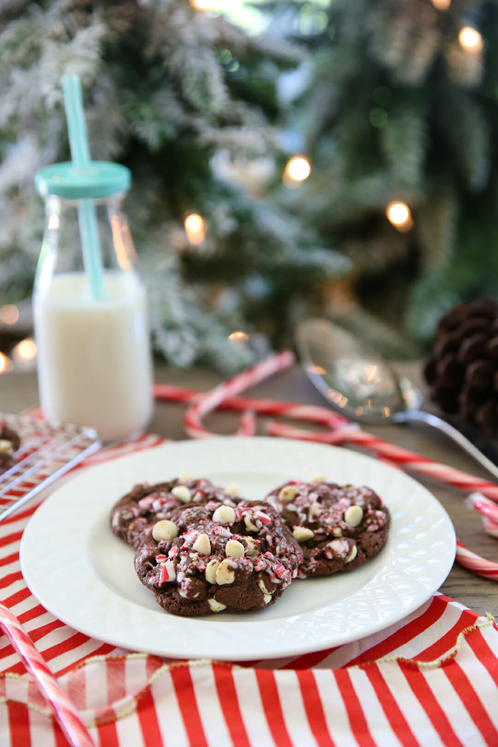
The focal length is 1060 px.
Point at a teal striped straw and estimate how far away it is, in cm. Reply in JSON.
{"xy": [83, 204], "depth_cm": 57.6}
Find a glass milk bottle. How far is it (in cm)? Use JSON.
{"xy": [91, 305], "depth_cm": 59.5}
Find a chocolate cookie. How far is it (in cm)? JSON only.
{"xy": [219, 559], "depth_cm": 44.6}
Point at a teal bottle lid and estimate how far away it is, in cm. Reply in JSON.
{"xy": [82, 180], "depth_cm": 56.7}
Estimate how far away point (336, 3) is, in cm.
78.5
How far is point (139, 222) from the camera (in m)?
0.71
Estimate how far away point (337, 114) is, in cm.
82.5
